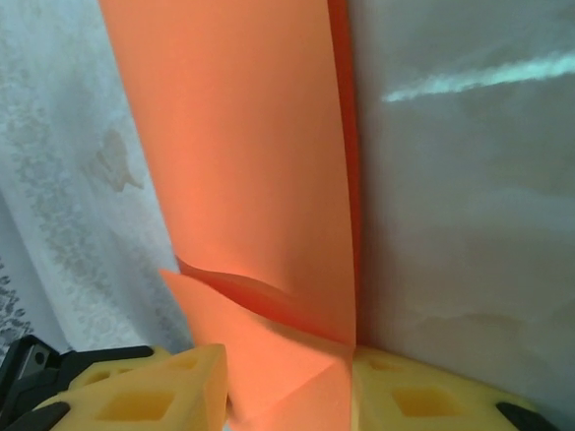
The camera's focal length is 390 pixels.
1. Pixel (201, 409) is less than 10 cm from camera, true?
Yes.
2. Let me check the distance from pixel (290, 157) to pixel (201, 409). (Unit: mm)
50 mm.
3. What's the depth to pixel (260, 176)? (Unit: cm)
8.9 cm.
